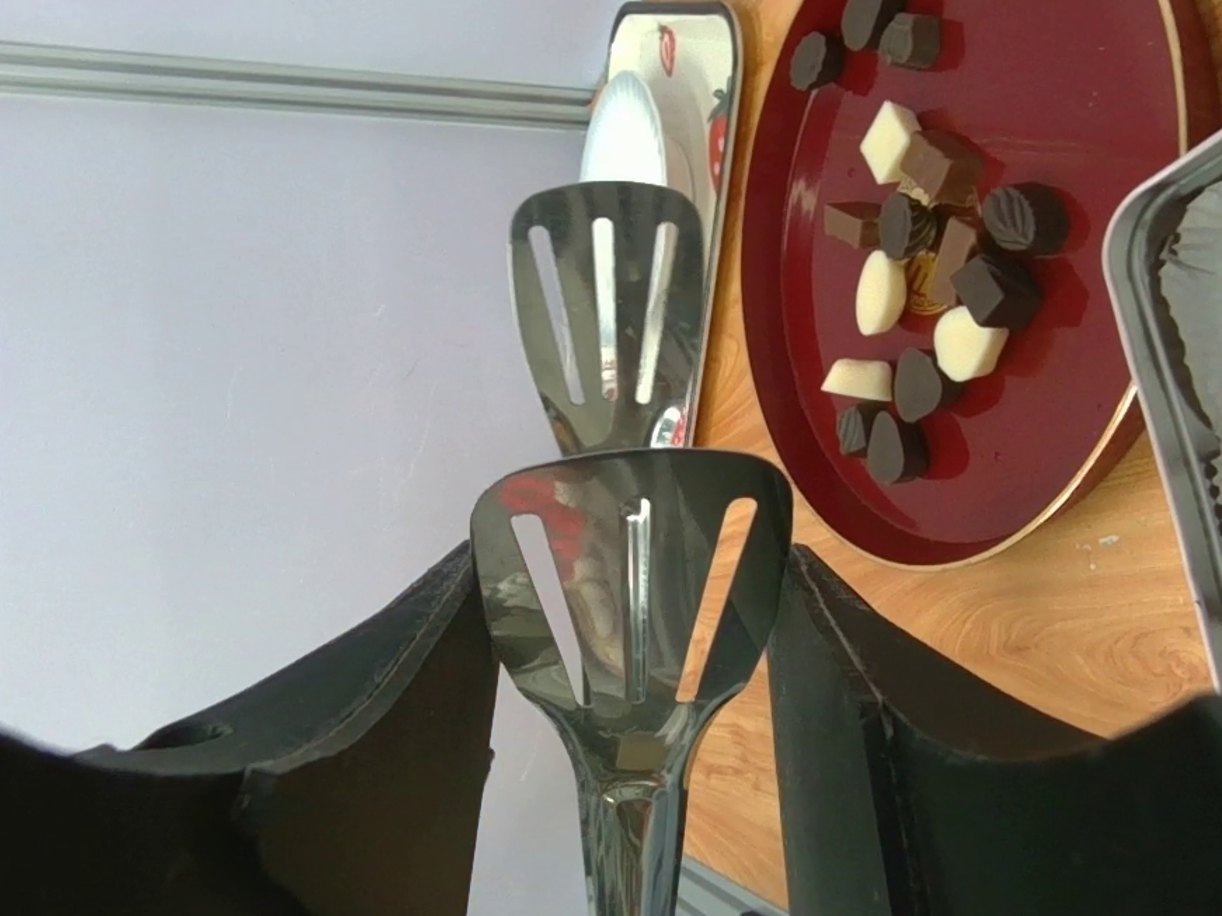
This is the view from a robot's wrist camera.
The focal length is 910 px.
To grasp the chocolate @ column 1024, row 206, the gripper must open about 0.030 meters.
In this image, the depth of the red plate is roughly 0.335 meters.
The Euclidean distance from the chocolate @ column 1024, row 206 to the red plate @ column 1068, row 80 measures 0.049 meters.
